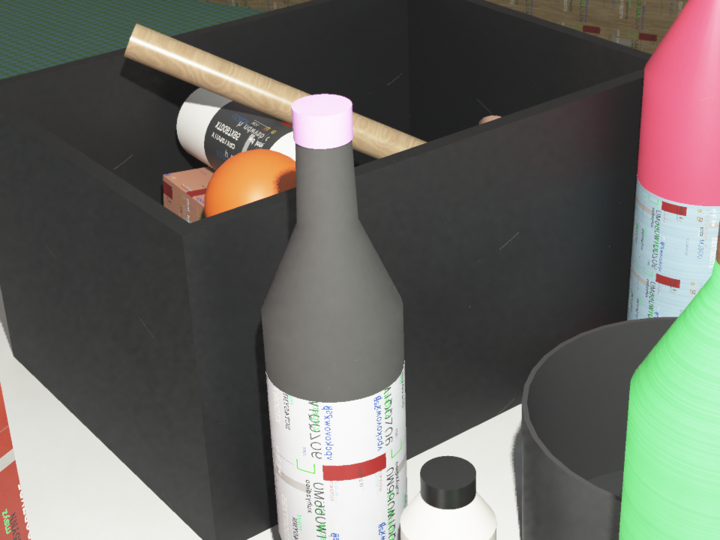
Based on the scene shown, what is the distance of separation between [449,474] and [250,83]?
0.343 m

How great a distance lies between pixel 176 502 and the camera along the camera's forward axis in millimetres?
851

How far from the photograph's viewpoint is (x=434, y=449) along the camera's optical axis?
91.0cm

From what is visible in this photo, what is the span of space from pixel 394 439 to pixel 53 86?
1.318 feet

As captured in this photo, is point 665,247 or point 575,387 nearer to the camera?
point 575,387

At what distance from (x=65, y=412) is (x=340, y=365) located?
349 mm

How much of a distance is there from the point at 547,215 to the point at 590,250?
0.060m

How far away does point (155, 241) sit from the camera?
2.455ft

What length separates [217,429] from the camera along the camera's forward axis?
785 mm

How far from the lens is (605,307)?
3.196 feet

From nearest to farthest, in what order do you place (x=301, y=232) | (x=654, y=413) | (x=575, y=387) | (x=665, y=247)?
1. (x=654, y=413)
2. (x=301, y=232)
3. (x=575, y=387)
4. (x=665, y=247)

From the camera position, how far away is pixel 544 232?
2.956 ft

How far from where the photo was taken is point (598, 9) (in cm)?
370.4

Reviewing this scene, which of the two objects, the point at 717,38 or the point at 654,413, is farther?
the point at 717,38

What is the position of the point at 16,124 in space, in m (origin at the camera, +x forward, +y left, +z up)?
(0.869, 0.224, 0.095)

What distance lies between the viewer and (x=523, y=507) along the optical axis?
0.780 m

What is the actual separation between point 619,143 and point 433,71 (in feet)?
0.858

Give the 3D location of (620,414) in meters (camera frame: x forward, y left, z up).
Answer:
(0.855, -0.167, -0.093)

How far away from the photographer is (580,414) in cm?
84.0

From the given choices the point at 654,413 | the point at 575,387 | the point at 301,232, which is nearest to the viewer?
the point at 654,413

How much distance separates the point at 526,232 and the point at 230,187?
0.664ft

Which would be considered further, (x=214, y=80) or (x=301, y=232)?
(x=214, y=80)

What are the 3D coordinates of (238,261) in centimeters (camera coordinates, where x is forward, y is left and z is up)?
(74.8, 6.8, 0.5)
